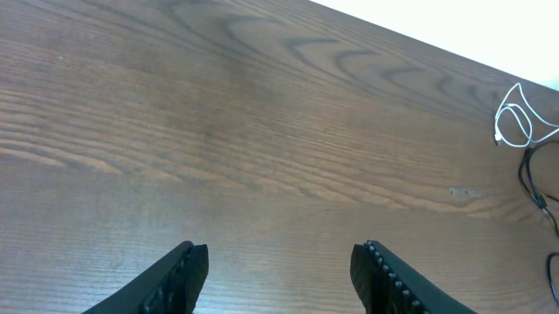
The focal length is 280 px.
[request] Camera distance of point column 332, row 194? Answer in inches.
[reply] 17.7 inches.
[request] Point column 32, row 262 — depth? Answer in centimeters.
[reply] 30.9 centimeters.
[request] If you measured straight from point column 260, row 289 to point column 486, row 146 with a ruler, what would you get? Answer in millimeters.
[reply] 547 millimeters.
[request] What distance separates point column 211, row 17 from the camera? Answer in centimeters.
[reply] 43.8 centimeters.
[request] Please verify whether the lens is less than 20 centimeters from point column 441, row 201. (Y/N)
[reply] N.
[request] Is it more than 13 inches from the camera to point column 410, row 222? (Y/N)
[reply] Y.
